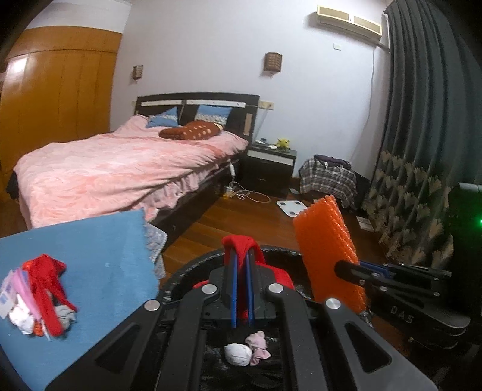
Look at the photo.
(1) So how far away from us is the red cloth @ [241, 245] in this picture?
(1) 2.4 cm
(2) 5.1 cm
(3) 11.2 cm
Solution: 3
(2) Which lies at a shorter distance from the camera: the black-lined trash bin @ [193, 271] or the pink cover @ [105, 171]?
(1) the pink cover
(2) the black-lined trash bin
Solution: 2
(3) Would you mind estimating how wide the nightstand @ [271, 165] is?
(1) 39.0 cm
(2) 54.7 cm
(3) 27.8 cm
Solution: 2
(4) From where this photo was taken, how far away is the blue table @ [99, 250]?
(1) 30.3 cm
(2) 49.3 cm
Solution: 1
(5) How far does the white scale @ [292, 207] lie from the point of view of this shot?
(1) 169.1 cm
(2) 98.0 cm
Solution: 1
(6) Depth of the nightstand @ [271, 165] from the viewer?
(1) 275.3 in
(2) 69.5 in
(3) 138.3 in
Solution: 2
